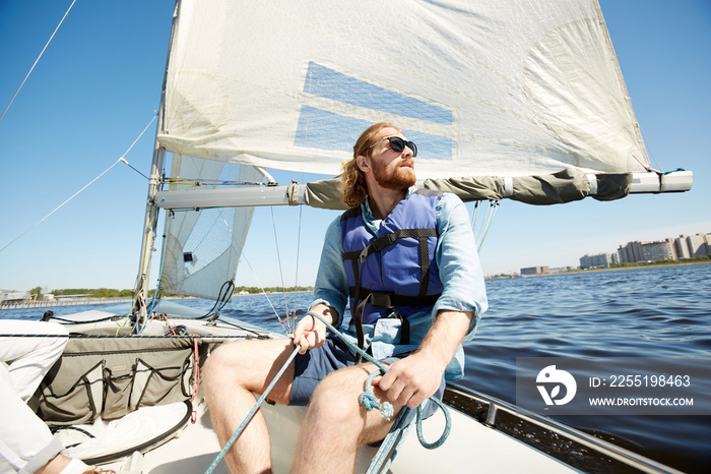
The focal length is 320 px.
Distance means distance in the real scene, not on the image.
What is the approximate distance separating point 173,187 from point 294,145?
1.56 m

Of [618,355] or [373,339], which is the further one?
[618,355]

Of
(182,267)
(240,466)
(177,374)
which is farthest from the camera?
(182,267)

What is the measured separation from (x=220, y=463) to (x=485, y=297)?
4.82 ft

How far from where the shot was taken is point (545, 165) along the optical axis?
9.24 ft

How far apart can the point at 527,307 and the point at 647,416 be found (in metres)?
6.55

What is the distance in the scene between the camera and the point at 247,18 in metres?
2.90

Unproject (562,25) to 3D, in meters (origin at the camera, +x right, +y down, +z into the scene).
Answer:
(1.76, -1.80, 2.75)

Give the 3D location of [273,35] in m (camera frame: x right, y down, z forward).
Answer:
(-0.74, -1.82, 2.91)

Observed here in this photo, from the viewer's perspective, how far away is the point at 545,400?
2406 mm

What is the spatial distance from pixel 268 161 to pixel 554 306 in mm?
7822

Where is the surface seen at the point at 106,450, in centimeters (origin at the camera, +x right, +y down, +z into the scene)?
(-125, 106, 161)

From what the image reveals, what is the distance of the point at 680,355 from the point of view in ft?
10.5

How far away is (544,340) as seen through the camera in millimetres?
4258

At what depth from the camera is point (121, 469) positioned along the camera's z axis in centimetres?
157

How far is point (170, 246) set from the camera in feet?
15.8

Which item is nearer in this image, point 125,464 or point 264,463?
point 264,463

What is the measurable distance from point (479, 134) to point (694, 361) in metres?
2.90

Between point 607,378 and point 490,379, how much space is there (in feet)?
3.19

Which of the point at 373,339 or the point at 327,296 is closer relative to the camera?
the point at 373,339

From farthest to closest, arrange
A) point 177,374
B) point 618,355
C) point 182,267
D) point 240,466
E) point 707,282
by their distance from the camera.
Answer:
1. point 707,282
2. point 182,267
3. point 618,355
4. point 177,374
5. point 240,466

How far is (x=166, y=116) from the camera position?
9.96 feet

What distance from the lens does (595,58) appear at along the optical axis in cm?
274
